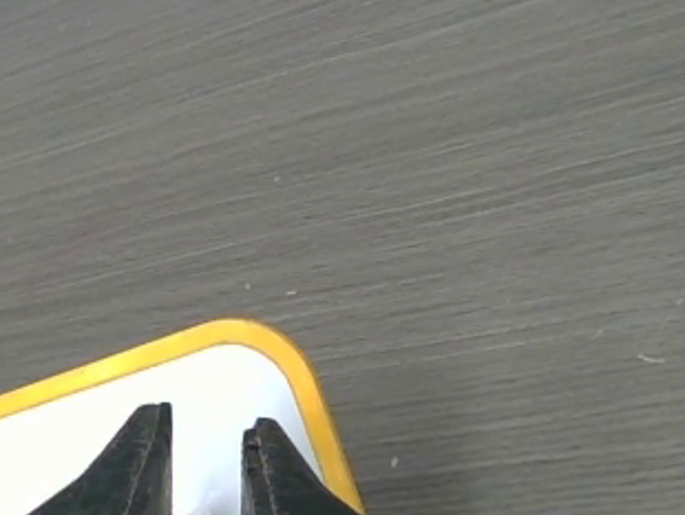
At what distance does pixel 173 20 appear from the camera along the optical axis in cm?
49.5

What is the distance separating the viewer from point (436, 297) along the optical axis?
1.155 feet

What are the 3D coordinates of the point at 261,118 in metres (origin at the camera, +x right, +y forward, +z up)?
(-0.041, 0.432, 0.068)

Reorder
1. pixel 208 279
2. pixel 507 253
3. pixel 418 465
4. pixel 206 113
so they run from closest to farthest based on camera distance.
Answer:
pixel 418 465, pixel 507 253, pixel 208 279, pixel 206 113

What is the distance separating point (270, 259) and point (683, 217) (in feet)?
0.538

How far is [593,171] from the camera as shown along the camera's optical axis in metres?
0.360

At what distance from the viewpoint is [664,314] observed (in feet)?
1.053

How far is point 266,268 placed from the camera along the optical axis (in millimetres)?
385

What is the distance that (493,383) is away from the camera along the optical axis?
326 mm

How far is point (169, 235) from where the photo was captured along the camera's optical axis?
0.413m

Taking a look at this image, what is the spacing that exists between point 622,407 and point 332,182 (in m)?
0.160

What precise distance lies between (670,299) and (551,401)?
0.055 metres

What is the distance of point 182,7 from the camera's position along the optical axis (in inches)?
19.60

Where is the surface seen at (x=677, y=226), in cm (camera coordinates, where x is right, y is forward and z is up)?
(12.1, 33.7, 1.0)

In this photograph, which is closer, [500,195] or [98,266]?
[500,195]

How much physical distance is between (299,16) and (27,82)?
175 mm

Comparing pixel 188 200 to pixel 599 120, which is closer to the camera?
pixel 599 120

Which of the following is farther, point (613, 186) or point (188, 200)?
point (188, 200)

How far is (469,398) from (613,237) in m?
0.082

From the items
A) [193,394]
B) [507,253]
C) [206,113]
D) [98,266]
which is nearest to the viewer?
[193,394]

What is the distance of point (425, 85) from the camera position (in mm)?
410

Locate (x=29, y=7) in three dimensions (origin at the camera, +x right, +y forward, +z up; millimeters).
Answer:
(-203, 551, 162)

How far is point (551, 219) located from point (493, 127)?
5.4cm
